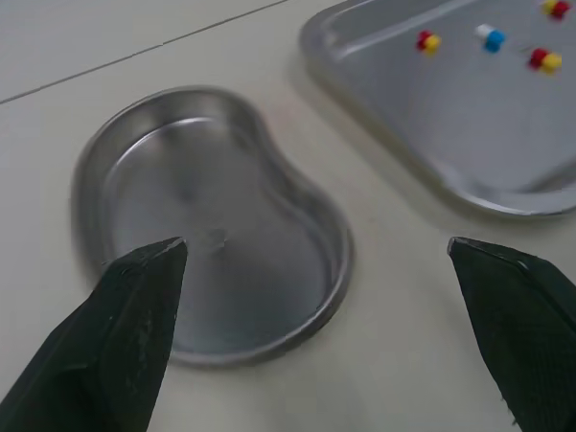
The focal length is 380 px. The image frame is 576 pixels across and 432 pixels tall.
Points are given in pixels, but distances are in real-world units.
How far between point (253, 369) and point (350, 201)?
0.319ft

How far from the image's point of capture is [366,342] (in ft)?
0.533

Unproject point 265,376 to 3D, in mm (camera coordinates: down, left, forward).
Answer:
(66, 9, 156)

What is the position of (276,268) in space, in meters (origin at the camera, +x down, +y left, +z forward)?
(0.025, 0.005, 0.178)

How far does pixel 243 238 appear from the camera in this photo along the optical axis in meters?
0.191

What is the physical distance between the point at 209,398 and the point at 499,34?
1.017 feet

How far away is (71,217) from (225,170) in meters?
0.090

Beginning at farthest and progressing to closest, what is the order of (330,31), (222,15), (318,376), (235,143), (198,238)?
(222,15) > (330,31) > (235,143) > (198,238) > (318,376)

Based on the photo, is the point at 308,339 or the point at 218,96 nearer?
the point at 308,339

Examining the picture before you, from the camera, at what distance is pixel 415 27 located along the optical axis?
0.996 feet

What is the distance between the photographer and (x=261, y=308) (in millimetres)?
168

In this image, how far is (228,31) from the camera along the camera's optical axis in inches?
12.15

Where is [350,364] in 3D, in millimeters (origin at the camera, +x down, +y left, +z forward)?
(62, -26, 158)

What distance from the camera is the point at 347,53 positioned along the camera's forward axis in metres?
0.285

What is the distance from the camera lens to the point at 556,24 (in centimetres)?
29.3

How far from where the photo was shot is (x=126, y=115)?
0.224 meters

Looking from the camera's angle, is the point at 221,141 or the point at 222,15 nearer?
the point at 221,141

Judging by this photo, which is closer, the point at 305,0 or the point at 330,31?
the point at 330,31

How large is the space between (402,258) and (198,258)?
0.099 metres

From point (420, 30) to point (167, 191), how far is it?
236 mm

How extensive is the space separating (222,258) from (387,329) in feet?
0.273

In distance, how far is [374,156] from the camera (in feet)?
0.723

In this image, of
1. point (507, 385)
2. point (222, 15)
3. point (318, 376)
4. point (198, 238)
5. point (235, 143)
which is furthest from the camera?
point (222, 15)
